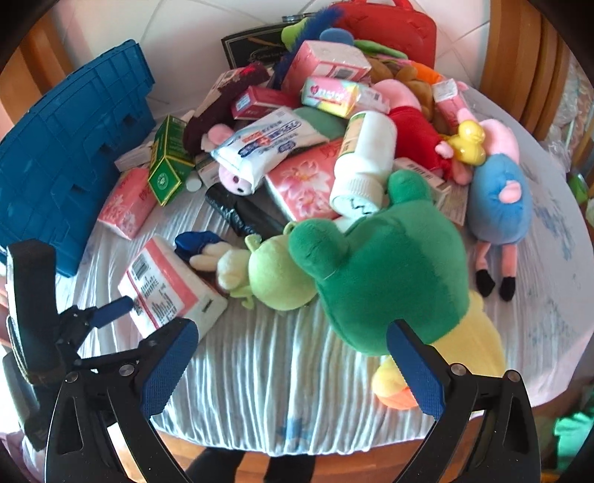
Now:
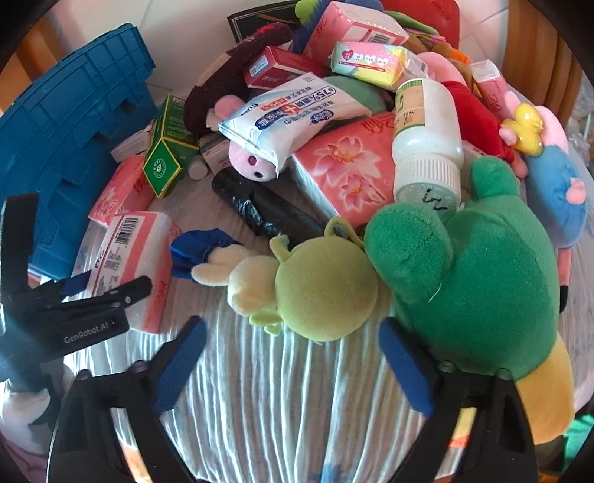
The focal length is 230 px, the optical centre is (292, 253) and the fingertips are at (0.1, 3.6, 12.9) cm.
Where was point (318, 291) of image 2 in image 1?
[278, 273]
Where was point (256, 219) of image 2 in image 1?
[238, 223]
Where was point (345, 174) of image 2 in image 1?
[302, 190]
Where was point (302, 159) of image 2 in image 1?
[272, 179]
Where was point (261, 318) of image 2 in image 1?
[239, 292]
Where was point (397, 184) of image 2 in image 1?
[331, 197]
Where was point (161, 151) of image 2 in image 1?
[164, 167]
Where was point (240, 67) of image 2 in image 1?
[228, 102]
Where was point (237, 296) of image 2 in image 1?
[222, 276]
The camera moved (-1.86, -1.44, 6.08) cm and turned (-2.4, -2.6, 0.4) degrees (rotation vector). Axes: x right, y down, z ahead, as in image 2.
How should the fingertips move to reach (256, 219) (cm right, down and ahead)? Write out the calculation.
In image 1: (238, 223)
Lens distortion: small
Without the rotation = (238, 223) rotated by (2.4, 2.6, -0.4) degrees = (248, 214)
Shift in x = 248 - 256 = -8 px, too small to triangulate
Depth by eye ≈ 18.8 cm
Right of the camera = (x - centre x) × depth / focal length = (256 - 292) × 18.8 / 230 = -2.9 cm
Down from the camera = (y - centre y) × depth / focal length = (219 - 253) × 18.8 / 230 = -2.8 cm
From the fingertips = (right, down, depth) - fingertips = (-2.9, -2.8, 18.8) - (0.1, 3.6, 12.9) = (-3.0, -6.4, 5.9) cm
Between the fingers? no
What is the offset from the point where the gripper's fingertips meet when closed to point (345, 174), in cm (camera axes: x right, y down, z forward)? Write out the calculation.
In image 1: (302, 190)
Lens distortion: too large to triangulate
Depth by eye ≈ 15.3 cm
Right of the camera ≈ 3.8 cm
Down from the camera ≈ -5.6 cm
From the fingertips = (right, down, depth) - fingertips = (3.8, -5.6, 15.3) - (0.1, 3.6, 12.9) = (3.7, -9.2, 2.4) cm
Between the fingers? no
